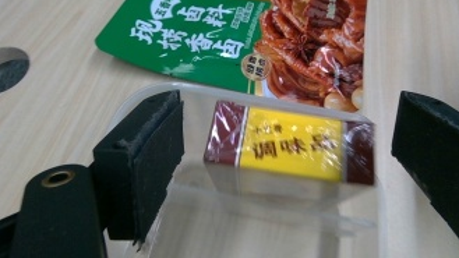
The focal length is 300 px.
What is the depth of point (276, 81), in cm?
25.5
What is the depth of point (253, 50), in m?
0.27
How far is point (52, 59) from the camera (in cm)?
26.4
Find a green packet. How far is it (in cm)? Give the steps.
Pixel: (232, 25)
Edge pixels: (124, 1), (363, 51)
Size in pixels = sqrt((363 - 124)**2 + (51 - 1)**2) = 244 px
Real size ~ 22.8 cm
Distance = focal length * real size / size in pixels = 300 * 22.8 / 244 = 28.0 cm
